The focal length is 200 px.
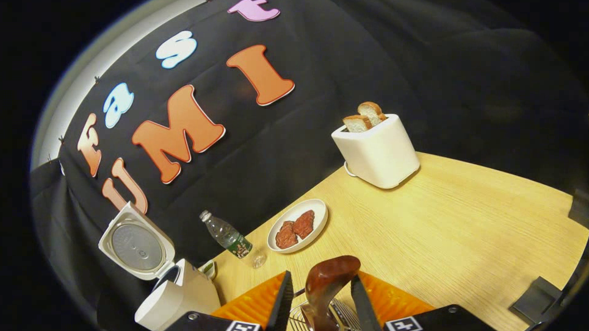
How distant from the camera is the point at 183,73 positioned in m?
0.615

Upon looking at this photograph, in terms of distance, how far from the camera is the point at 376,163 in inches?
14.79

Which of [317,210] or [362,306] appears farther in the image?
[317,210]

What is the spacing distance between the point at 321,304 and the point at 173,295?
32.6 cm

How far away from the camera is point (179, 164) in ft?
2.250

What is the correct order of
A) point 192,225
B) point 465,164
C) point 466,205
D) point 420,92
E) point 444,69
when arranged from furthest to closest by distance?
point 192,225 > point 420,92 > point 444,69 > point 465,164 > point 466,205

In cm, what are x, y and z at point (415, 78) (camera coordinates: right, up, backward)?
(48.1, 43.6, -62.6)

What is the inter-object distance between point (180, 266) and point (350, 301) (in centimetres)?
44.6

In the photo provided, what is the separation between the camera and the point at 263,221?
78.3 centimetres

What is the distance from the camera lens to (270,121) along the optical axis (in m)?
0.711

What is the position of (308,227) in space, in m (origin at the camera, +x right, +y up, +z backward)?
(0.033, -0.172, -0.460)

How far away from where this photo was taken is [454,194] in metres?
0.255

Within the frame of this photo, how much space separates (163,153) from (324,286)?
2.653 ft

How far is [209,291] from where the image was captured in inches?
14.43

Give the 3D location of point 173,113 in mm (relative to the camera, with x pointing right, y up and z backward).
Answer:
(-479, 244, -642)

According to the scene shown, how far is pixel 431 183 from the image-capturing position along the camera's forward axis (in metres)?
0.325

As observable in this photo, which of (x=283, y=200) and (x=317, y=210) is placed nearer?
(x=317, y=210)

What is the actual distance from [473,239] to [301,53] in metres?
0.829

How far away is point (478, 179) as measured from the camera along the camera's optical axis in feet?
0.770

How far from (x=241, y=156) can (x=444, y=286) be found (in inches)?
28.45

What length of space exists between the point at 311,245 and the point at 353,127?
322mm

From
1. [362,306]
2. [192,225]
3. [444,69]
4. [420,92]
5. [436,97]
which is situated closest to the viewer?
[362,306]

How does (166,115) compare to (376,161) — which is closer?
(376,161)
